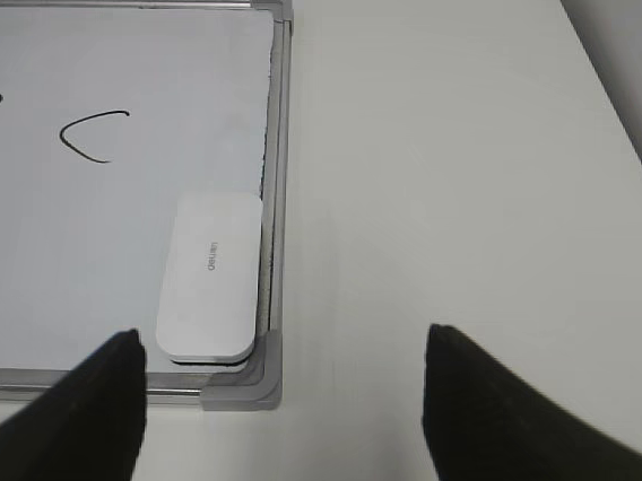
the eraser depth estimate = 14.1 in
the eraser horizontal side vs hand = Left
